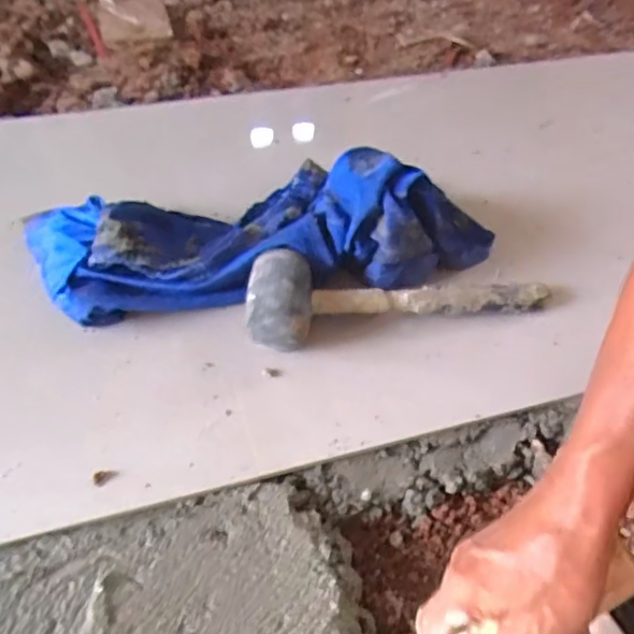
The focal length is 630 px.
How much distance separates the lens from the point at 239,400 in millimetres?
551

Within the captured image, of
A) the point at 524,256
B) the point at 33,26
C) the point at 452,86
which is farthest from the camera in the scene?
the point at 33,26

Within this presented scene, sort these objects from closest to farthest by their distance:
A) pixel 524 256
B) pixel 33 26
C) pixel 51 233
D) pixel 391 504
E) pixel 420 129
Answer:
pixel 391 504, pixel 51 233, pixel 524 256, pixel 420 129, pixel 33 26

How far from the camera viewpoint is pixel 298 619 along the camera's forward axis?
437 mm

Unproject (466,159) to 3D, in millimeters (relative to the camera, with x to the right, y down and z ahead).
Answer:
(193, -203, 811)

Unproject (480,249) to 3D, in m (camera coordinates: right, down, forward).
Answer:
(0.177, -0.073, 0.682)

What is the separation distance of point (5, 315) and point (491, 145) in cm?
62.3

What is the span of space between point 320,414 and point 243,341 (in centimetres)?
10.6

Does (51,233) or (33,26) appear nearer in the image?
(51,233)

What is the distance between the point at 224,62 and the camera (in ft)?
3.375

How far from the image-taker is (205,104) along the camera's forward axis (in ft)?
2.906

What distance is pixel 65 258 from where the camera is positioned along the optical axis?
608 mm

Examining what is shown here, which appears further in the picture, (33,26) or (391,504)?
(33,26)

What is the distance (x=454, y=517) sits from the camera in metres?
0.522

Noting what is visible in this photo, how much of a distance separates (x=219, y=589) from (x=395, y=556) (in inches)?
5.69

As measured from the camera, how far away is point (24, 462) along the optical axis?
504mm

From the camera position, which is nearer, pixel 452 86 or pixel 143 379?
pixel 143 379

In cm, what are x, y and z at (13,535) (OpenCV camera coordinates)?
(-22.5, 16.2, 46.6)

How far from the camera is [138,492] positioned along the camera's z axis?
1.605 feet

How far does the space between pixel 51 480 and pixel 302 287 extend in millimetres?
264

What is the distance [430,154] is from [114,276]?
1.437ft

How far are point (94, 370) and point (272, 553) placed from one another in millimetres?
235

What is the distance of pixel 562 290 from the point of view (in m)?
0.654
